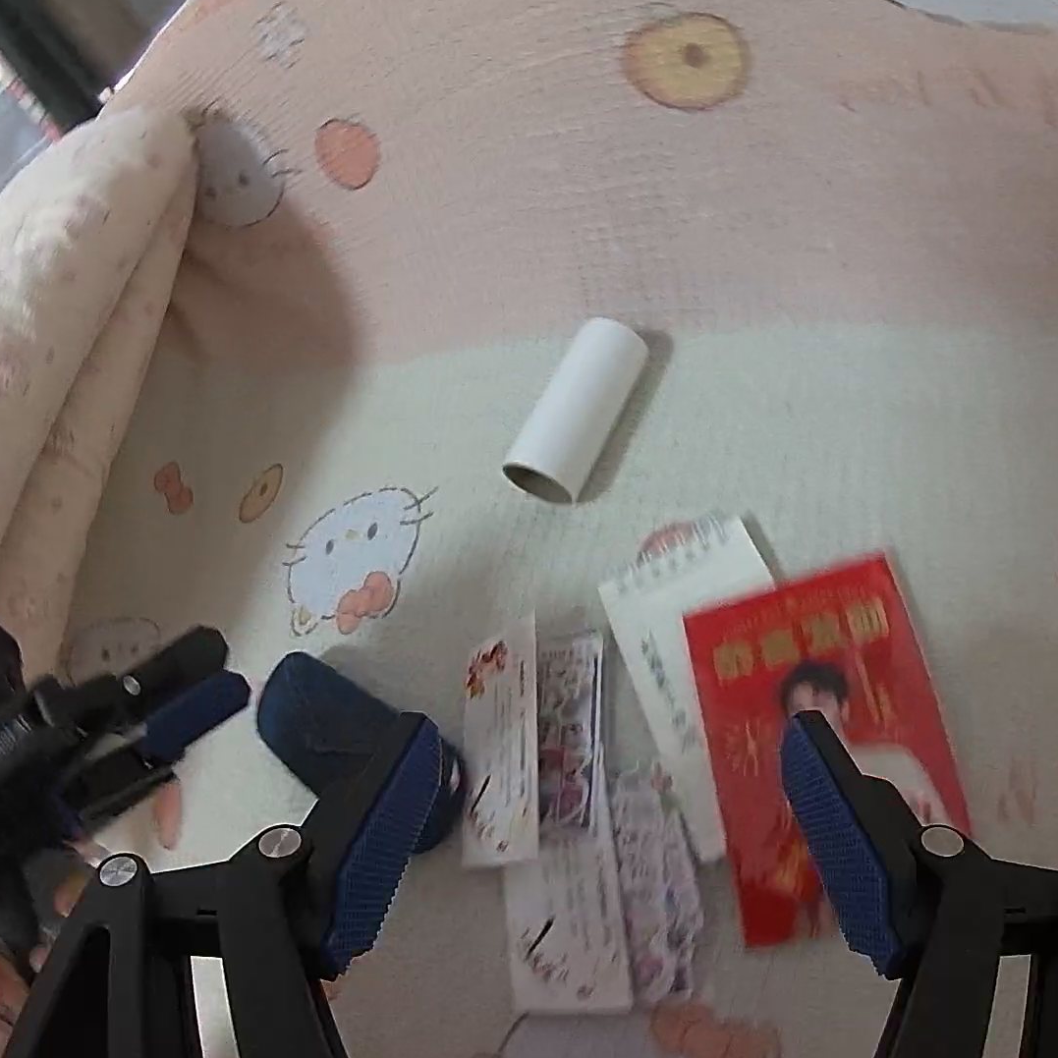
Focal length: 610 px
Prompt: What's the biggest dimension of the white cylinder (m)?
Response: 0.107 metres

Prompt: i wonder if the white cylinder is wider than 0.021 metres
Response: yes

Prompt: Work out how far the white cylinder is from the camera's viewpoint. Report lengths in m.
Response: 0.306 metres

